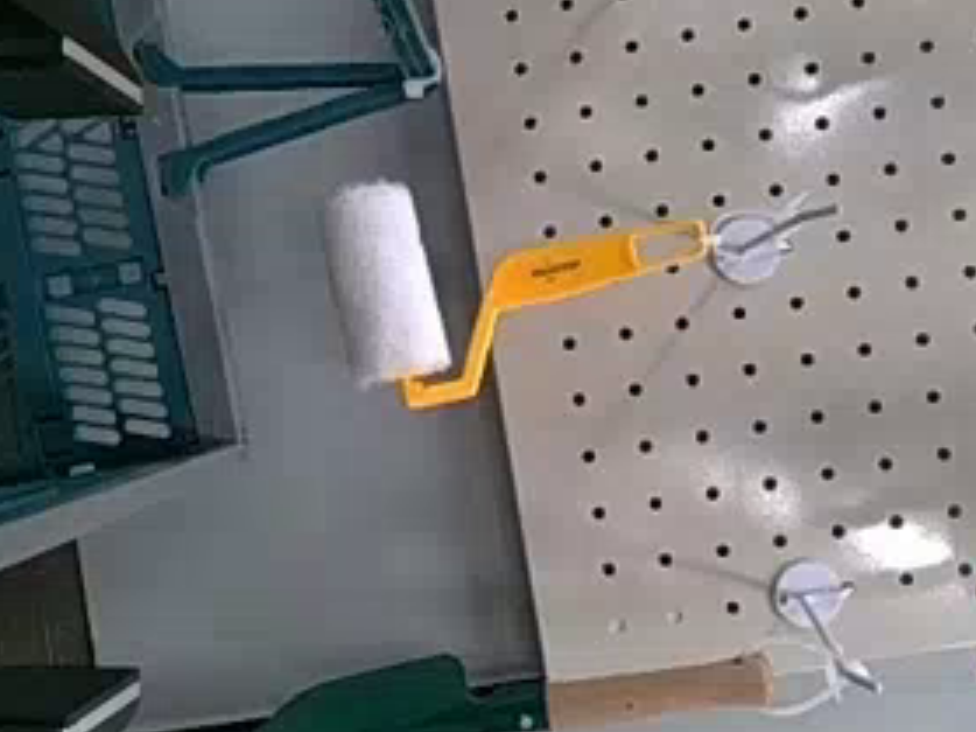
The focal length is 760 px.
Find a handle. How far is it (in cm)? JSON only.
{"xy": [725, 684], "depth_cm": 29.2}
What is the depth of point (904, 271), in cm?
37.6
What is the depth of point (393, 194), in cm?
31.0
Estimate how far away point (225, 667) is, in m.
0.43
